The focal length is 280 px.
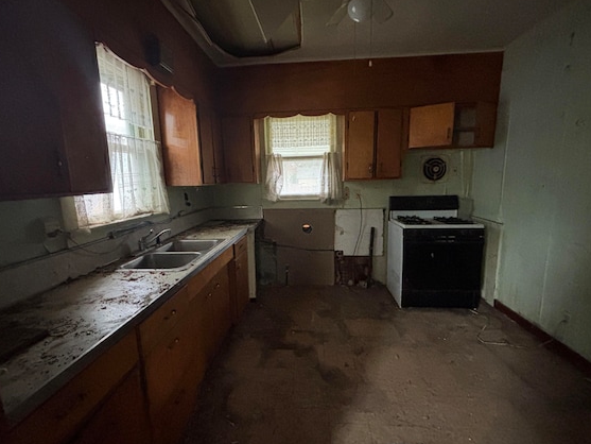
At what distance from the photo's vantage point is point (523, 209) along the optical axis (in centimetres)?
246

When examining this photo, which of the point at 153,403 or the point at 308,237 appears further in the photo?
the point at 308,237

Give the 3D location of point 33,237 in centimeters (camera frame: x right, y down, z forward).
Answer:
(-123, 7, 131)

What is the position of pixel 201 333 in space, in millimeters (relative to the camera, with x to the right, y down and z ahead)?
(-611, 721, 1784)

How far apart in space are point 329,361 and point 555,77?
2.82m

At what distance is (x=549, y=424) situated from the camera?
1522mm

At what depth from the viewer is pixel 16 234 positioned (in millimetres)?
1237

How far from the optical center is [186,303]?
5.03 ft

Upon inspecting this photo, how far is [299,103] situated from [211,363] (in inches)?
104

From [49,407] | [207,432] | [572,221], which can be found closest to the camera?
[49,407]

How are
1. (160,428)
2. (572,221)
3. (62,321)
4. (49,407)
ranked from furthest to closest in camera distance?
(572,221) > (160,428) > (62,321) > (49,407)

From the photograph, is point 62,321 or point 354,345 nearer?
point 62,321

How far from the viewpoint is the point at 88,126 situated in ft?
3.96

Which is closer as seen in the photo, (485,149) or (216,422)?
(216,422)

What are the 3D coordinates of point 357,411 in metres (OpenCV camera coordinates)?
(0.37, 1.15, 1.65)

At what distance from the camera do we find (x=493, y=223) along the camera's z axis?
284cm

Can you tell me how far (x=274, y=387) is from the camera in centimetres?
185

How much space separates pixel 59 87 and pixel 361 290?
10.6 ft

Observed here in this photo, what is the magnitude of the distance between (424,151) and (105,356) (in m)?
3.43

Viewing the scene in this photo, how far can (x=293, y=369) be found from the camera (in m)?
2.03

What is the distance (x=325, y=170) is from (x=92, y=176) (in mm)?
2456

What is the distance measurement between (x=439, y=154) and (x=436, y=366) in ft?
7.62

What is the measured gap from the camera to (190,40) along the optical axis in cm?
235
